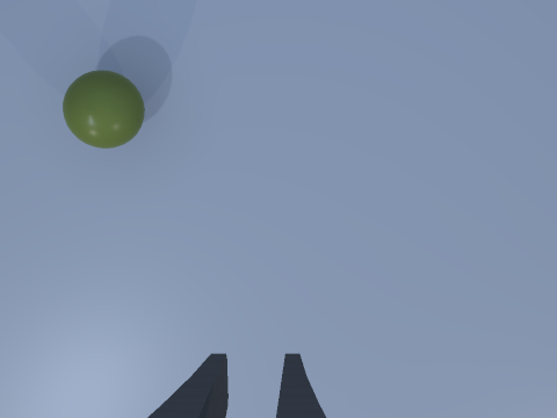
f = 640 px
- left/right shift for the ball: 3.6 inches to the left.
- fingertips to the surface at (153, 229): 10.5 inches.
- L/R offset from the jaws to the surface at (210, 150): 1.9 inches to the left.
